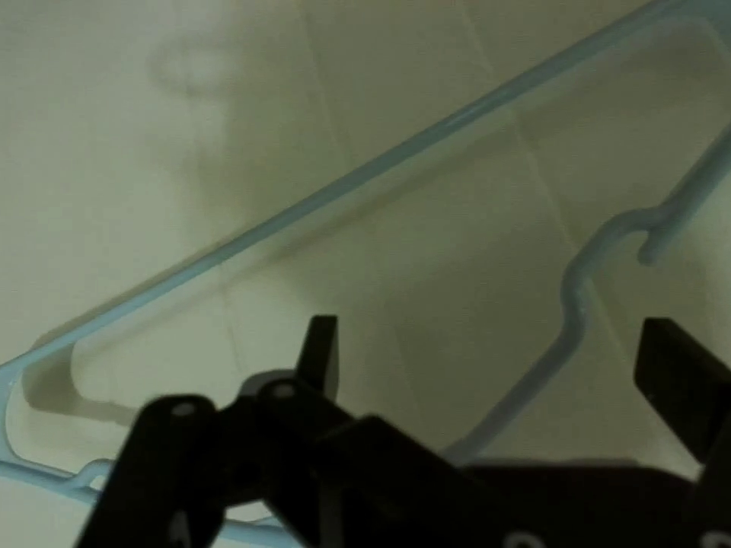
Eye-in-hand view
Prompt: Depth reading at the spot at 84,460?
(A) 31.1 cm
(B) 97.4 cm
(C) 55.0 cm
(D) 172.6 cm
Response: A

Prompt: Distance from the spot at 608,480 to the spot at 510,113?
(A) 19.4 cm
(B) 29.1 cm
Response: A

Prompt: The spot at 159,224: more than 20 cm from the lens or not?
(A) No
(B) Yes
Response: B

